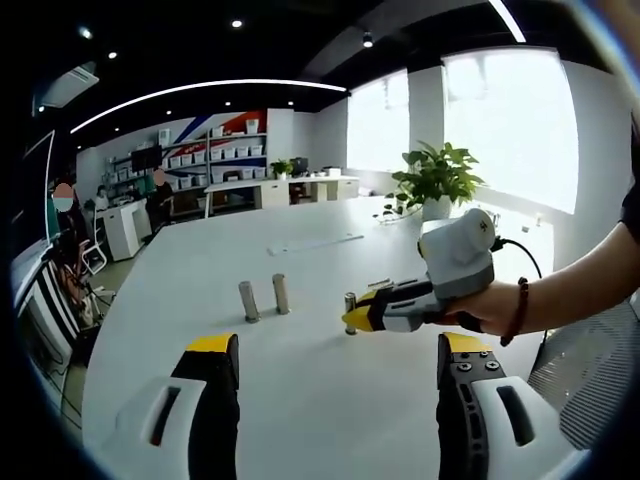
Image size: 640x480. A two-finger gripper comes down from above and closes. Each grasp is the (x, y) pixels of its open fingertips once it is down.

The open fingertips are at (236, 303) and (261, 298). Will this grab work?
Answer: Yes

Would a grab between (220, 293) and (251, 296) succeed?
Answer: No

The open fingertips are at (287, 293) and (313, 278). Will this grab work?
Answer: No

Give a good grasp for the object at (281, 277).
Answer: [[268, 294], [294, 291]]

